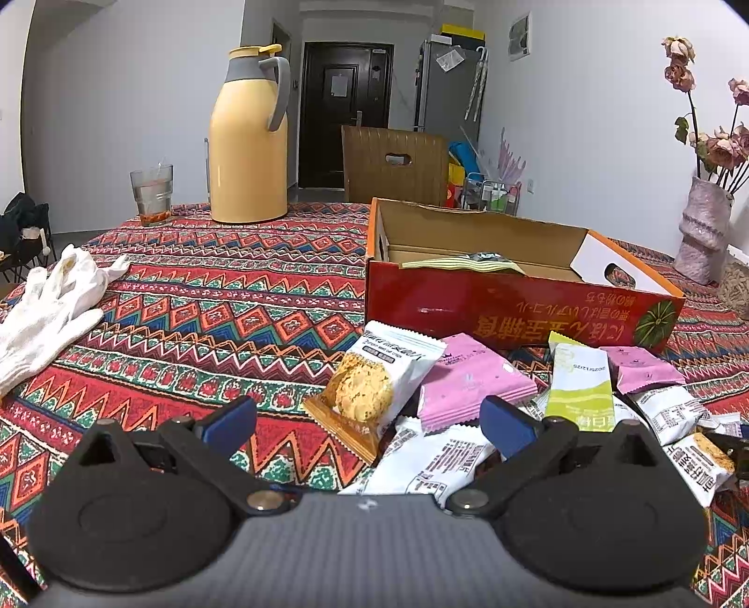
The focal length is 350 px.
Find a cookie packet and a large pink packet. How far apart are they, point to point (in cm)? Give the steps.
Cookie packet: at (388, 362), depth ≈ 19.2 cm
Large pink packet: at (638, 370), depth ≈ 21.1 cm
Difference across the image ≈ 20.0 cm
Depth difference = 21.1 − 19.2 = 1.9 cm
Straight-line distance = √(difference across the image² + depth difference²) = √(20.0² + 1.9²) = 20.1 cm
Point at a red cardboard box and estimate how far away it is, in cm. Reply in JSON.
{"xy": [586, 290], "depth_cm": 24.1}
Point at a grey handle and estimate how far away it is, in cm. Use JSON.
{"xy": [276, 62], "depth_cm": 42.2}
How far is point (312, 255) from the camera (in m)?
0.431
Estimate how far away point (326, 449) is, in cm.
18.4
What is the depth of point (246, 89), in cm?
44.7
